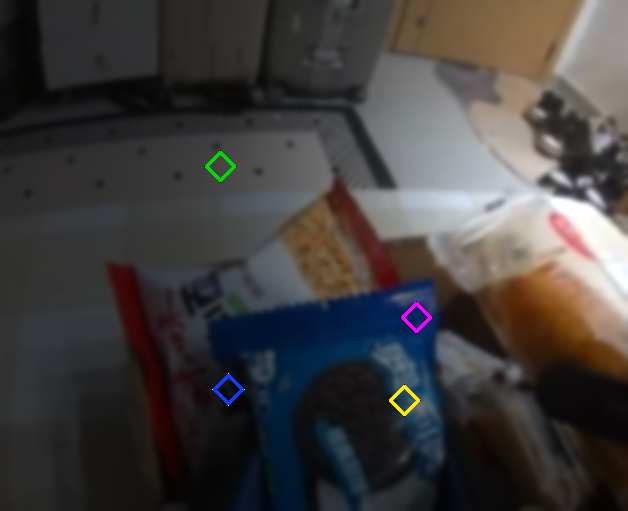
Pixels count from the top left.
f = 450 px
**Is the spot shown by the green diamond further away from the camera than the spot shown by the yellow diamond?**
yes

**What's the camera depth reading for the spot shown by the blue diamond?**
approximately 0.134m

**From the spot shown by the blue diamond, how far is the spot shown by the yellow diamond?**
approximately 0.058m

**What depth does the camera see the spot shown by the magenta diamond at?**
approximately 0.110m

